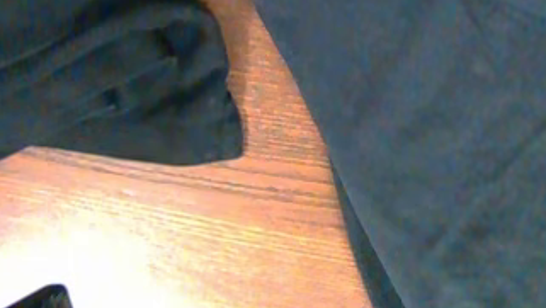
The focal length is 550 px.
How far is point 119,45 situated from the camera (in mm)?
257

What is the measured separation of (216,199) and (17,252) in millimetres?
111

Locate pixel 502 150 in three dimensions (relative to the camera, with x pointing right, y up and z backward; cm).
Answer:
(10.7, 0.1, -24.6)

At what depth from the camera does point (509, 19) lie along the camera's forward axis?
0.772 feet

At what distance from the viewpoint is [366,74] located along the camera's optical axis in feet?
0.834

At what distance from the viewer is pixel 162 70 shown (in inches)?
10.41

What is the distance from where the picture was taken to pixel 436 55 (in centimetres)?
24.5

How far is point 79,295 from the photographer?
12.07 inches

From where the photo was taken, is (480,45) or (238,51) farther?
(238,51)

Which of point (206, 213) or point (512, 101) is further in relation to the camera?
point (206, 213)

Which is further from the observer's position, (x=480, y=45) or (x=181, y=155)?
(x=181, y=155)

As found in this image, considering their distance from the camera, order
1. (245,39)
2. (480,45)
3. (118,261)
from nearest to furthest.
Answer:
(480,45)
(245,39)
(118,261)

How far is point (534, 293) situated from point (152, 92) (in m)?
0.206

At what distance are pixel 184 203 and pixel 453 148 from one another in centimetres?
13.4

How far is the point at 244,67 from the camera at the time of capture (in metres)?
0.266

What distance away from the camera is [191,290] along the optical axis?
0.960ft

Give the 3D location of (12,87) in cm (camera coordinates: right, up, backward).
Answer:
(-11.8, 3.1, -27.1)

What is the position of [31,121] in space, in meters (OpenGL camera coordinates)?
(-0.112, 0.016, -0.277)

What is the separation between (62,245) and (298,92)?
0.147m

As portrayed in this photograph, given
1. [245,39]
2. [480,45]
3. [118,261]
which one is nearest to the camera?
[480,45]

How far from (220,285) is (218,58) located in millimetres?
114

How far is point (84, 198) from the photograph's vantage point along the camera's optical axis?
296 millimetres

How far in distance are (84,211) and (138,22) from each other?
0.105m
